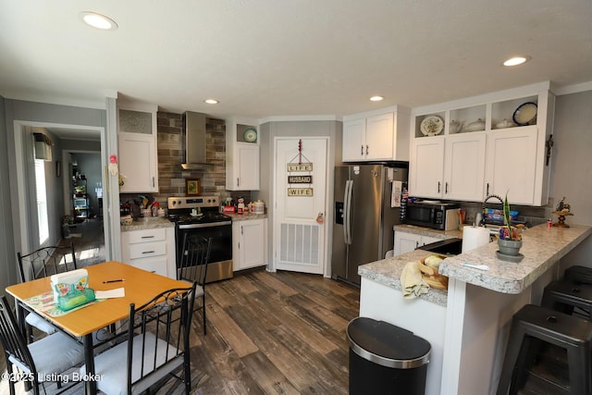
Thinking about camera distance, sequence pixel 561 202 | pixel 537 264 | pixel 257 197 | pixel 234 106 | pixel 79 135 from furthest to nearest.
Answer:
1. pixel 79 135
2. pixel 257 197
3. pixel 234 106
4. pixel 561 202
5. pixel 537 264

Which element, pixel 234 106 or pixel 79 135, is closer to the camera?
pixel 234 106

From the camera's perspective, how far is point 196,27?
5.35 ft

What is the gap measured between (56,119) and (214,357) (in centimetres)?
310

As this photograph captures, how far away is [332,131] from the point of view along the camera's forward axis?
388 centimetres

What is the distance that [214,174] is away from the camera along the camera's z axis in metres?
4.30

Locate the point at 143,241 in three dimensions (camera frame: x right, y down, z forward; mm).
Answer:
(-1792, 523, 3271)

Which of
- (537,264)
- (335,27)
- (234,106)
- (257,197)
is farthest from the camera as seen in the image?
(257,197)

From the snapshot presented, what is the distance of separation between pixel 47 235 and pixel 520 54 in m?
6.66

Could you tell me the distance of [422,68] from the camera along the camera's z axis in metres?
2.21

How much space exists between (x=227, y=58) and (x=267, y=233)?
106 inches

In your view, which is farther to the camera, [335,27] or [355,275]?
[355,275]

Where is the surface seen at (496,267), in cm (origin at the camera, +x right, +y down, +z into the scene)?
(87, 30, 120)

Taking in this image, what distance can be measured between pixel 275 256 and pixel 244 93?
236cm

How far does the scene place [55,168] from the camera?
5.45 meters

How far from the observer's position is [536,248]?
161 cm

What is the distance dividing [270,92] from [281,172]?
1.43 metres

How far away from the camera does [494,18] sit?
59.2 inches

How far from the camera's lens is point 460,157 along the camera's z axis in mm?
3121

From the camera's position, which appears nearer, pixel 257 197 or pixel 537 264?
pixel 537 264

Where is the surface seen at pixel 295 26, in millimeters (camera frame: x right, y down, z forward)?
(-3, -989, 1604)

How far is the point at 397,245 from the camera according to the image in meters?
3.39

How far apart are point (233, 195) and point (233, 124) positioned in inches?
44.7
